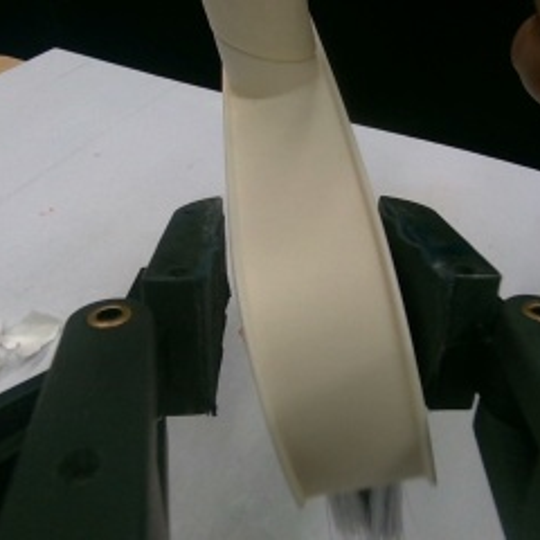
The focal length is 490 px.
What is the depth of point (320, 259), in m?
0.08
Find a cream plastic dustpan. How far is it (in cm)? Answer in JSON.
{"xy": [316, 280], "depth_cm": 7.8}
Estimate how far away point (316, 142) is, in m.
0.09
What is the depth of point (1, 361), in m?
0.23
